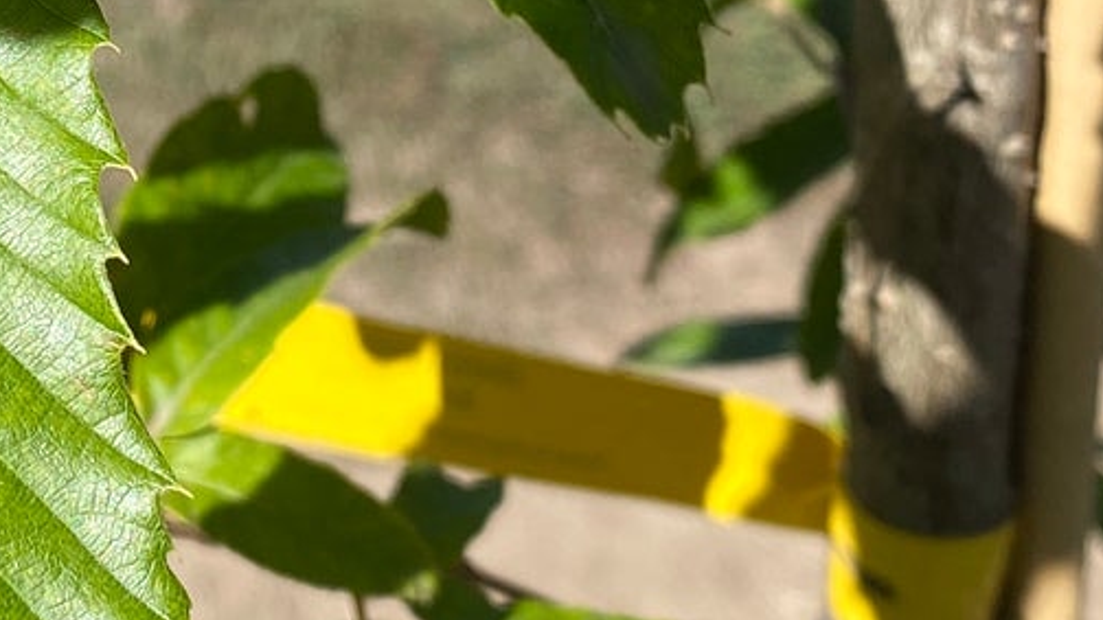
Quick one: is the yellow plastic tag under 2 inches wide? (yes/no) Yes
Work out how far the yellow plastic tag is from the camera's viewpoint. ~27.3 inches
